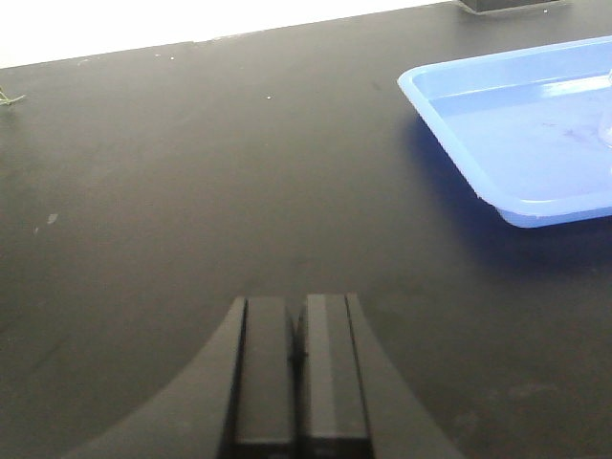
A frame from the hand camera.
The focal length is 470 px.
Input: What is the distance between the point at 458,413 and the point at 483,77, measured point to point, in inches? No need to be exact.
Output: 14 inches
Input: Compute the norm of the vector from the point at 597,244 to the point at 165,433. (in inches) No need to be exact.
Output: 12 inches
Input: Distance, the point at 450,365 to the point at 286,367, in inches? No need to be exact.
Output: 7 inches
